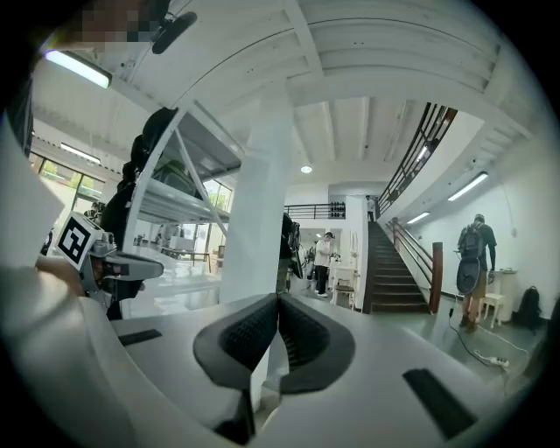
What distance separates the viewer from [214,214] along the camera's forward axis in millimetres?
667

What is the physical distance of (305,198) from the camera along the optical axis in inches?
286.86

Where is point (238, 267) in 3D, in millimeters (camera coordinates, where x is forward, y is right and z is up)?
(632, -214, -214)

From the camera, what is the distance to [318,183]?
7.094 metres

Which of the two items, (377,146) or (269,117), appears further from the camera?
(377,146)

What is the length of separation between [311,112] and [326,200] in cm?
431.7

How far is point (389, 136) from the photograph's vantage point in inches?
166.93

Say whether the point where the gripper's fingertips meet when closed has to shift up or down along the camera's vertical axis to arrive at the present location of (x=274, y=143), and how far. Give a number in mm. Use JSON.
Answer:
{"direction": "up", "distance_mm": 559}

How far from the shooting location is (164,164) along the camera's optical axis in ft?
1.959

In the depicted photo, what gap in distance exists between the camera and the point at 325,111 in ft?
13.186

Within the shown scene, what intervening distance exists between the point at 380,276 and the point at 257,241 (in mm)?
3361

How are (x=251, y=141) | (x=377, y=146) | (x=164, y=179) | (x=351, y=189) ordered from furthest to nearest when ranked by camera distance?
(x=351, y=189) → (x=377, y=146) → (x=251, y=141) → (x=164, y=179)

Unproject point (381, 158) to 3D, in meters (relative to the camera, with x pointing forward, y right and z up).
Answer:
(5.748, 5.516, 3.652)

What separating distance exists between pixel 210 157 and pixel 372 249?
267.2cm

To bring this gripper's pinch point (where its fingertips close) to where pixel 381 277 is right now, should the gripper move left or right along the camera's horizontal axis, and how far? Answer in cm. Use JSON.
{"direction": "right", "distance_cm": 235.9}

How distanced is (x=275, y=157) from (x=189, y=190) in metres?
0.564

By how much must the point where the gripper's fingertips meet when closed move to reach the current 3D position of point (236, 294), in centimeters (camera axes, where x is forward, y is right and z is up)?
(49.6, -21.5, -29.8)

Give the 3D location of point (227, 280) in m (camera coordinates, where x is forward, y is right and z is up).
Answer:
(0.641, -0.280, -0.294)

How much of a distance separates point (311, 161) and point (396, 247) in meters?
6.113

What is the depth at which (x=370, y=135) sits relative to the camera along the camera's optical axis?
457.2 centimetres

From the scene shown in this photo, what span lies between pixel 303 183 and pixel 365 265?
630.1 cm

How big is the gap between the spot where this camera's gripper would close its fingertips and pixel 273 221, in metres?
0.649

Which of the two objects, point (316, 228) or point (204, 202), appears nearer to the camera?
point (204, 202)

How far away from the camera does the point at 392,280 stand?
2.350 meters

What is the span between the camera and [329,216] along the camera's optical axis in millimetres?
6914

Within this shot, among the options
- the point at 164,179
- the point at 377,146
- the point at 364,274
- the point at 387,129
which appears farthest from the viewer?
the point at 377,146

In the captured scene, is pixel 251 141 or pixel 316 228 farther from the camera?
pixel 316 228
